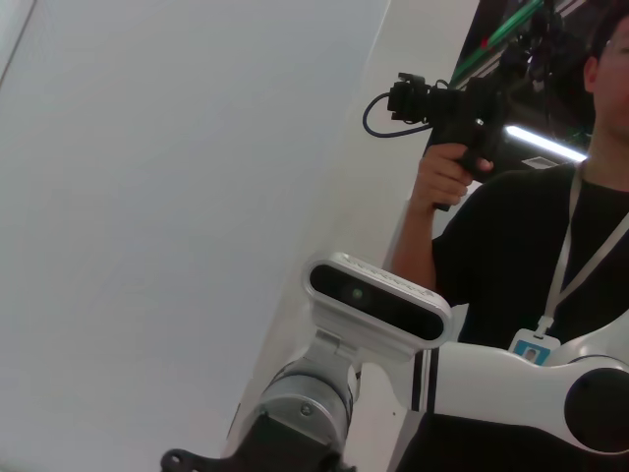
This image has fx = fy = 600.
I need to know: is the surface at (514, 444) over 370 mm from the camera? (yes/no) yes
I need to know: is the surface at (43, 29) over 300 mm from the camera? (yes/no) yes
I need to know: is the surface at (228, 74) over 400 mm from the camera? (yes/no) yes
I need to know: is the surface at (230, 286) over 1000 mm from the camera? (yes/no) no
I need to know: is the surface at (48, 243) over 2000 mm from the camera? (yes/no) no
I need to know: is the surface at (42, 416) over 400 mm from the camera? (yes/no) yes
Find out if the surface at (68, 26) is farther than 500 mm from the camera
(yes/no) yes
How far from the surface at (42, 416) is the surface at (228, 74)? 435 mm
